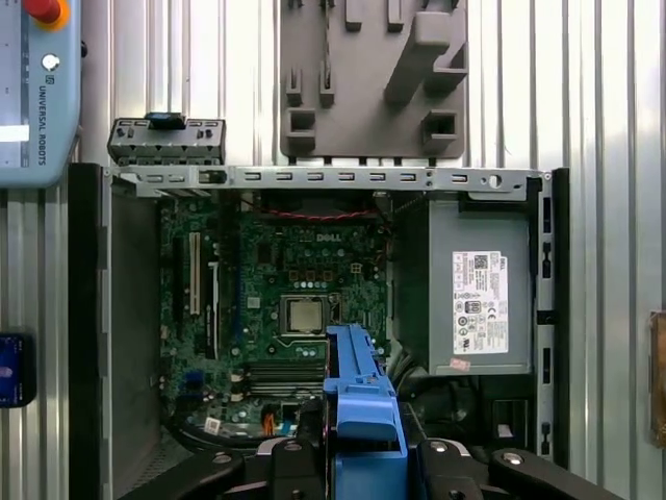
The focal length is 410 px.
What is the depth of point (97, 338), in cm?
28.6
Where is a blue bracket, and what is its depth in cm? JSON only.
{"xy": [361, 393], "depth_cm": 14.1}
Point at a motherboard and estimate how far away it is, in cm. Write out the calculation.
Pixel: (255, 283)
Endpoints: (160, 316), (386, 316)
Size in pixels = 386 - 160 = 226 px
True size ≈ 24.2 cm
Distance from the camera = focal length × true size / size in pixels = 410 × 24.2 / 226 = 43.9 cm
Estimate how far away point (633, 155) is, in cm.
48.2
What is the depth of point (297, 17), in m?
0.454
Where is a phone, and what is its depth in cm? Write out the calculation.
Pixel: (17, 346)
Endpoints: (18, 333), (18, 406)
Size in pixels = 406 - 333 = 73 px
True size ≈ 7.8 cm
Distance from the camera = focal length × true size / size in pixels = 410 × 7.8 / 73 = 43.8 cm
